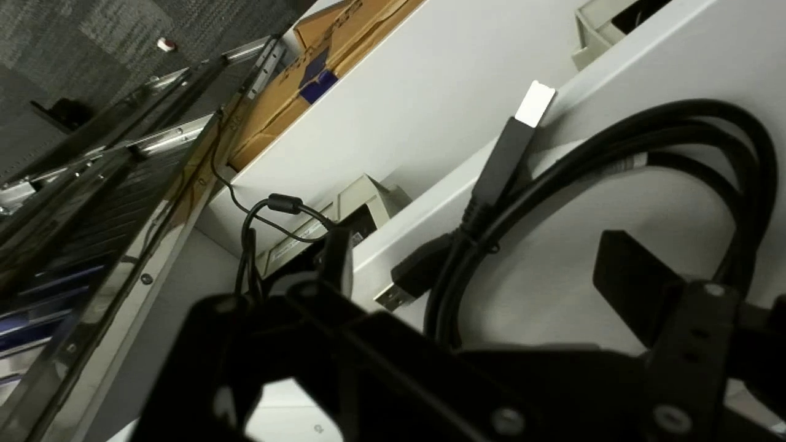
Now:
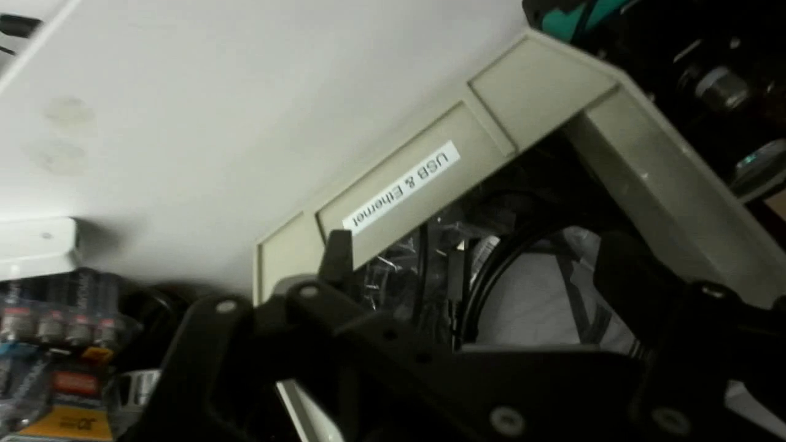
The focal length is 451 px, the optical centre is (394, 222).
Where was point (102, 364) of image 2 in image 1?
out of view
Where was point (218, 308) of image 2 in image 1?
on the gripper
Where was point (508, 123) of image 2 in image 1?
out of view
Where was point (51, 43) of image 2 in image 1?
[386, 249]
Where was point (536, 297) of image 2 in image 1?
out of view
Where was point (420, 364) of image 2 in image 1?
on the gripper
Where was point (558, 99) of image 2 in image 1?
out of view
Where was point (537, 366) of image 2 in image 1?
on the gripper
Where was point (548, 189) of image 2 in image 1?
out of view
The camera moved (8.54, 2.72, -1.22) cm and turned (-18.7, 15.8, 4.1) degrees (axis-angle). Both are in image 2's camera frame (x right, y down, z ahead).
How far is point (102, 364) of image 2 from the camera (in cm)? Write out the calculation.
Match in image 1: out of view, so can't triangulate
Depth by eye ~ 27.4 cm
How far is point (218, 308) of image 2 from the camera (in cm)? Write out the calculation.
Match in image 1: it moves with the camera, so can't triangulate
Depth by eye ~ 10.3 cm
